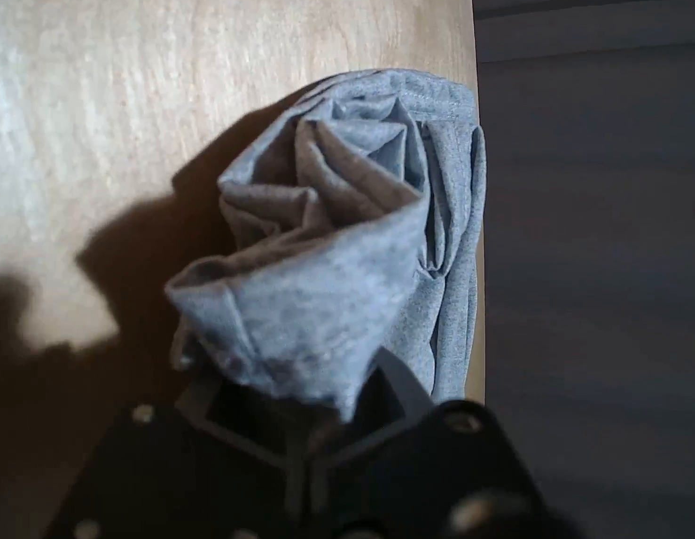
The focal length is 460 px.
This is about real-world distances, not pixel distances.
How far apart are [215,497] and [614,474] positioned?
110.7 cm

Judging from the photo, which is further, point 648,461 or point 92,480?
point 648,461

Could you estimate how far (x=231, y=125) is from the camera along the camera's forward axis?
0.350ft

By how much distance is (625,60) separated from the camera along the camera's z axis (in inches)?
25.80

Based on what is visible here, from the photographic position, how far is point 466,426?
0.264ft

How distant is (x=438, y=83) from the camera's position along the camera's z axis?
200 millimetres

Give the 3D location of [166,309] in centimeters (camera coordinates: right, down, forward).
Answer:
(-3.9, 0.9, 9.8)

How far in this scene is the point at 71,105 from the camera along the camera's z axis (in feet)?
0.23

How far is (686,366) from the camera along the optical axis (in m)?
0.79

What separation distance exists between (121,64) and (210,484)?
75mm

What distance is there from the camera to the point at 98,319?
0.275 feet

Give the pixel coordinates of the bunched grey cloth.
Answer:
[308, 252]

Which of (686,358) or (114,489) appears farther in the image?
(686,358)

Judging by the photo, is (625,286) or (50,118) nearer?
(50,118)

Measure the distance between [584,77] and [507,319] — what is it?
47.3 centimetres

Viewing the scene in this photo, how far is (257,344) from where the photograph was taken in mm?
87

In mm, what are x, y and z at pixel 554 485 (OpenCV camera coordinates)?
(450, 474, 1008)

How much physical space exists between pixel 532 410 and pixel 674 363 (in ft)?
0.96
